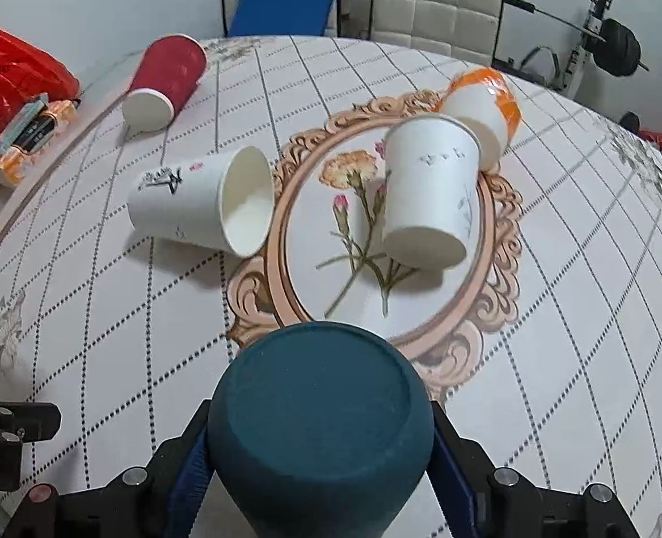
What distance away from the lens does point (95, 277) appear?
0.773 feet

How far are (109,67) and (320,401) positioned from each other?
766mm

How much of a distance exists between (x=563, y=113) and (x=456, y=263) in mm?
361

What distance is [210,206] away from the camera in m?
0.188

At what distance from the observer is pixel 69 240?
260 mm

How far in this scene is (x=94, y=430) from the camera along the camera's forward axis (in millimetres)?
171

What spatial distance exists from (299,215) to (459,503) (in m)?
0.221

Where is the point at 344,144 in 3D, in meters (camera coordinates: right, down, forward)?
(0.012, -0.113, 0.303)

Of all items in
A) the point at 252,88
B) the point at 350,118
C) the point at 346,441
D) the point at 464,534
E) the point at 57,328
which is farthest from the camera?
the point at 252,88

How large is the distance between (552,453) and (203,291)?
0.820 feet

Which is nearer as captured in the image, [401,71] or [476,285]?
[476,285]

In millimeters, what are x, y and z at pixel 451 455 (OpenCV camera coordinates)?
(32, 48, 78)

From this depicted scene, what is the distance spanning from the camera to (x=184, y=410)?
0.594 feet

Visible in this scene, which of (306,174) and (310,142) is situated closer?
(306,174)

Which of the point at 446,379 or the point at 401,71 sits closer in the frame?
the point at 446,379

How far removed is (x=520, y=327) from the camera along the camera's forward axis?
20.6cm

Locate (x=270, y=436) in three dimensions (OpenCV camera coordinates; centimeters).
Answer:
(-1.5, 4.1, 7.9)

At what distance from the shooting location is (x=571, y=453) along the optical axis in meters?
0.159

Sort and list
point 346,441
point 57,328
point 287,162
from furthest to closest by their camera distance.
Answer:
1. point 287,162
2. point 57,328
3. point 346,441

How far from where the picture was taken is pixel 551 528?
2.07 inches

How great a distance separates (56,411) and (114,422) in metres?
0.063

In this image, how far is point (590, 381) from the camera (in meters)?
0.183

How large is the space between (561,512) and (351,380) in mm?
68
